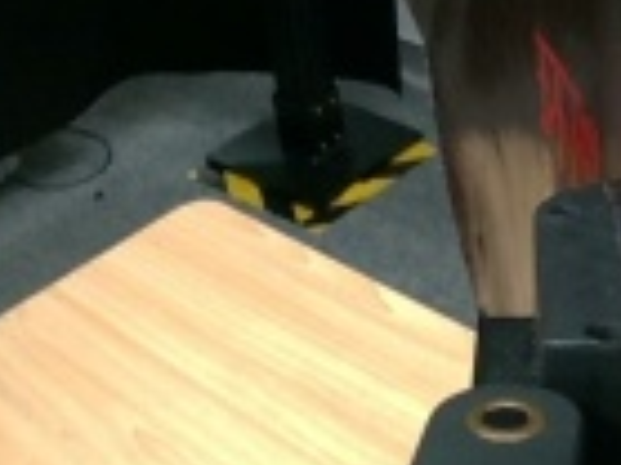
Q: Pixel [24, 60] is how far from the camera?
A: ~1808 mm
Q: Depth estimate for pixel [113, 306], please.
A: ~716 mm
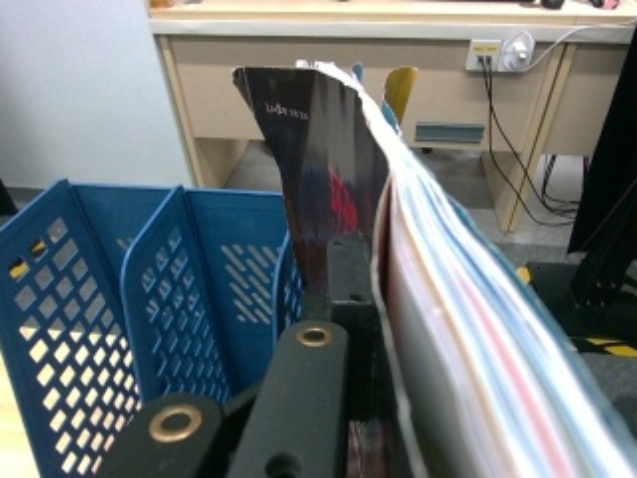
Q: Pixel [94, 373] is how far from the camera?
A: ~339 mm
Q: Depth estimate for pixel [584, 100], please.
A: ~1229 mm
